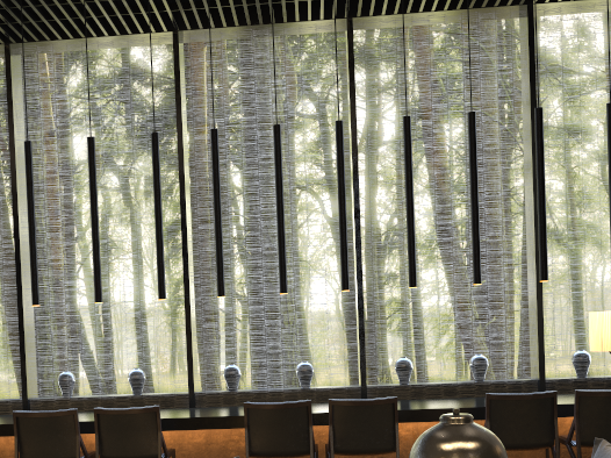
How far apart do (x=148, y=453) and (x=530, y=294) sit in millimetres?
3892

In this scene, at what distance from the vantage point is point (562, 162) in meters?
9.09

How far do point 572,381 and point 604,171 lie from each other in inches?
550

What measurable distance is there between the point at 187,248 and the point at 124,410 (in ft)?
7.91

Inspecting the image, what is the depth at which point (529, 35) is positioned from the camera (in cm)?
913

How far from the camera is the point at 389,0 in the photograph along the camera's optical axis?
30.0 feet

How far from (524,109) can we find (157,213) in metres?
3.46

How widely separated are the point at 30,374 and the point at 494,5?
16.7ft

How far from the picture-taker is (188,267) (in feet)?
29.4

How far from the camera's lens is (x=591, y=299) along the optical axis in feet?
29.4

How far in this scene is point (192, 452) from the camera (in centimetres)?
762

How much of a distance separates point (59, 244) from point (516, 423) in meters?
4.35

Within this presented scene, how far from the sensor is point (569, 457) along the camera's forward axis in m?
7.60

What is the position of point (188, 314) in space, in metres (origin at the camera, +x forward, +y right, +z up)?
(8.93, -1.02, -0.74)

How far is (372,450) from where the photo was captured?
22.7 ft

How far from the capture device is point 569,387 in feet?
29.2

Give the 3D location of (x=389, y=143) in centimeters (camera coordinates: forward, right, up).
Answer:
(912, 71, 71)

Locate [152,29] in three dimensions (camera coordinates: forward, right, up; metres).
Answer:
(9.06, -1.32, 1.69)
